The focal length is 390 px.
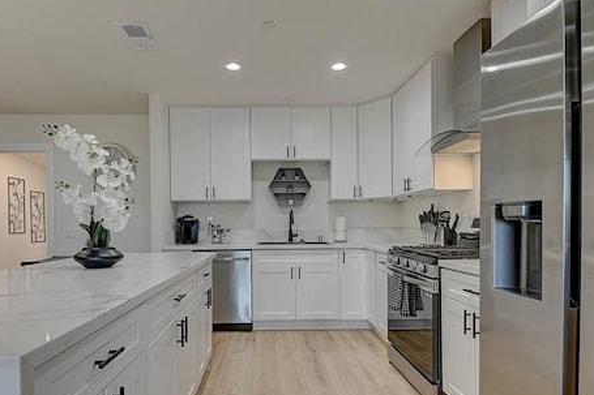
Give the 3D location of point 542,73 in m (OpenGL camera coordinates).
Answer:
(0.75, 0.38, -1.30)

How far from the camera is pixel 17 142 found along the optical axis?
4.79 metres

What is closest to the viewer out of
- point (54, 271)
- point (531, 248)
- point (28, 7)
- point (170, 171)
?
point (531, 248)

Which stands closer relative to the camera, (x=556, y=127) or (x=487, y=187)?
(x=556, y=127)

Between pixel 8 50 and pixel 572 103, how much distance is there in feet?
12.0

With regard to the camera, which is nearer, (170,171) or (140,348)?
(140,348)

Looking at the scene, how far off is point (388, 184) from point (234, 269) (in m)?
1.89

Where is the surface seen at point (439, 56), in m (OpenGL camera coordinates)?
(1.13, 1.12, -3.33)

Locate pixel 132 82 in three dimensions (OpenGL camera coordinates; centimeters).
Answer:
(-162, 112, -377)

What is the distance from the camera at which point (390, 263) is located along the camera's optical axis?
3.25 meters

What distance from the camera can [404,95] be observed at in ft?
13.1

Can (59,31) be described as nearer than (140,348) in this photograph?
No

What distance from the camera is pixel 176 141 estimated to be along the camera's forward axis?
4424 millimetres

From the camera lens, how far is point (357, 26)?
2813 mm

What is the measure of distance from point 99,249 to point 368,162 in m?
3.25

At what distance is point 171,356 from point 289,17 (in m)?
2.20

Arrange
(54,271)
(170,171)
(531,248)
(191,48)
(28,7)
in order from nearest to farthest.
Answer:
(531,248), (54,271), (28,7), (191,48), (170,171)

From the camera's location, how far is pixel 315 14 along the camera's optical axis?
2628 millimetres

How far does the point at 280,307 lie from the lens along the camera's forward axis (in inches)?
164

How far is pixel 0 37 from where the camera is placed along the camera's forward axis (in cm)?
276

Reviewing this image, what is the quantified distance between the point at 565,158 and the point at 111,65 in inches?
133

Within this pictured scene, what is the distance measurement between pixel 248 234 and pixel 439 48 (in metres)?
2.86

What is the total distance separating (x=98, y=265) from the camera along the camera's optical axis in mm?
1875
